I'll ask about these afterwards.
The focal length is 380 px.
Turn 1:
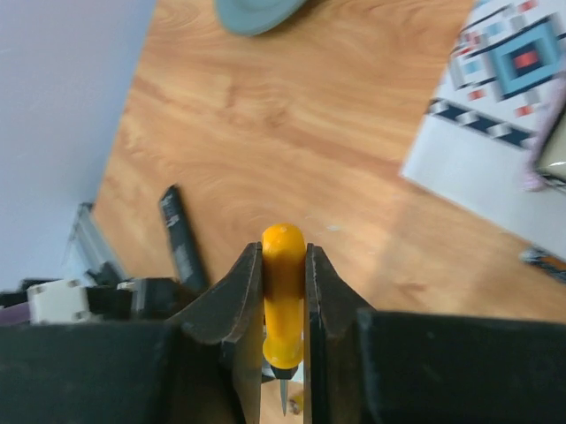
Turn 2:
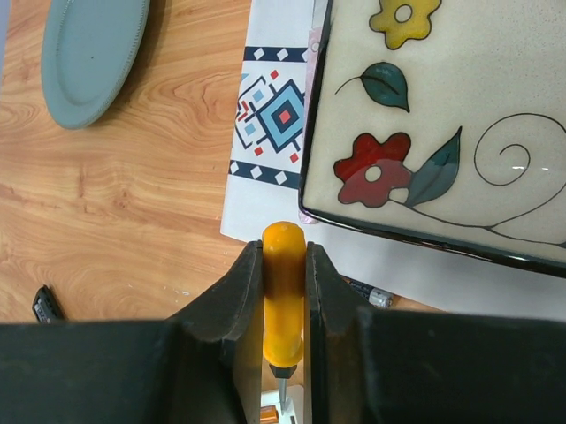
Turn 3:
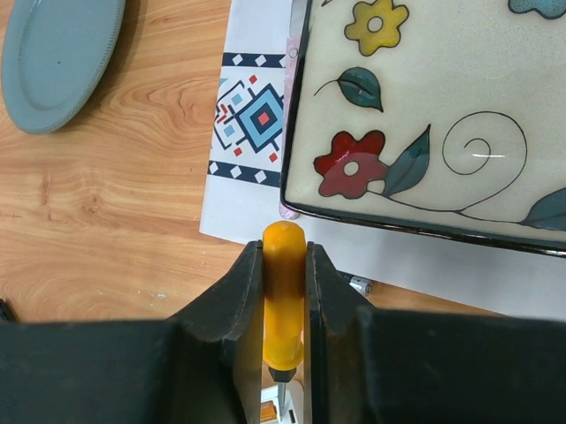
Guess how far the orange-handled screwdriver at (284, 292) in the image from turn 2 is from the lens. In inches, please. 5.3 inches
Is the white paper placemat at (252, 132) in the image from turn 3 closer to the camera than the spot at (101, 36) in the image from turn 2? yes
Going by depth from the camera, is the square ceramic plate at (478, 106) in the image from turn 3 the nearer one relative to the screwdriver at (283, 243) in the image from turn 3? no
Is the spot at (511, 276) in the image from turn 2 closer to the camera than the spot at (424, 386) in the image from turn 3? no
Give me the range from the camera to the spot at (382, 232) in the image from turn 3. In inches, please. 8.1 inches
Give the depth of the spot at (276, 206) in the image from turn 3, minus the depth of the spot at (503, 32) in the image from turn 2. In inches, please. 3.1 inches
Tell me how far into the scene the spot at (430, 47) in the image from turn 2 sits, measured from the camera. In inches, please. 7.1 inches
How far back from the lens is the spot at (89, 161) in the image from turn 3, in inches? 14.3 inches
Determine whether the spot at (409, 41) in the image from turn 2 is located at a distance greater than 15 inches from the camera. no
